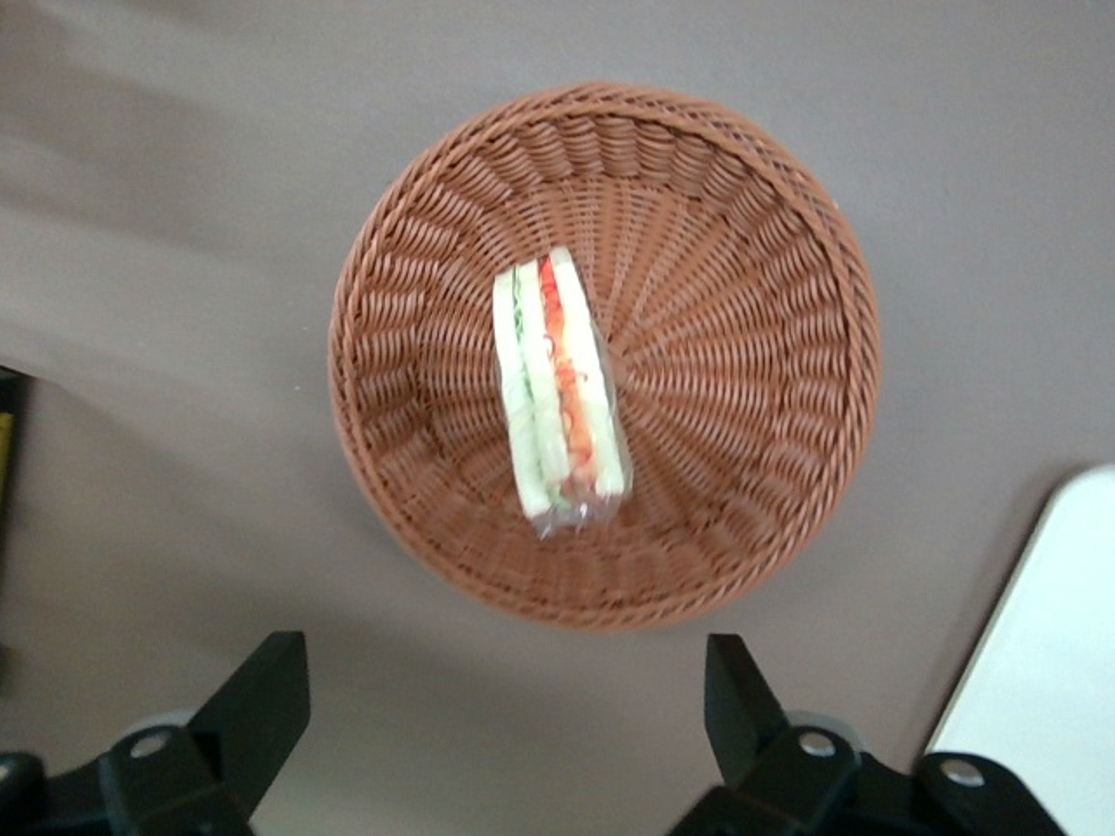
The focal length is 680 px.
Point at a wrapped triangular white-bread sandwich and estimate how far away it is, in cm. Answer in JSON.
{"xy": [560, 399], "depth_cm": 31.9}
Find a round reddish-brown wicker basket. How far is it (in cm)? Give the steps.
Position in the image: (748, 314)
Opposite edges: (387, 520), (823, 193)
Span in pixels = sqrt((823 - 387)^2 + (520 - 193)^2) = 545 px
True span ≈ 28.8 cm
Depth = focal length * true span / span in pixels = 680 * 28.8 / 545 = 35.9 cm
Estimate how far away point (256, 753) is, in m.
0.123
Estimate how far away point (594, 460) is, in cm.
30.5
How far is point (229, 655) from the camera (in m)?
0.476
